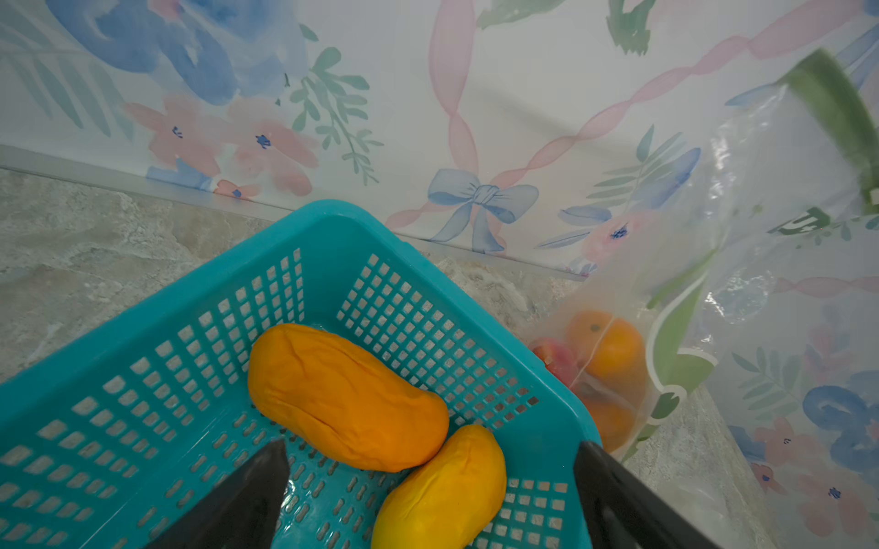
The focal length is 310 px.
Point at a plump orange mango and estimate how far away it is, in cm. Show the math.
Pixel: (377, 424)
Edges: (254, 345), (431, 457)
Size in pixels = sqrt((431 - 254)**2 + (457 - 345)**2) = 209 px
Physical size ~ 14.5 cm
Depth = focal length * physical size / size in pixels = 310 * 14.5 / 209 = 21.5 cm
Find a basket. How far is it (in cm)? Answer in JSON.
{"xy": [132, 422], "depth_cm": 15.6}
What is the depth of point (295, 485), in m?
0.217
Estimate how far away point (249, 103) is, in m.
0.256
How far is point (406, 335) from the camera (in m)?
0.258
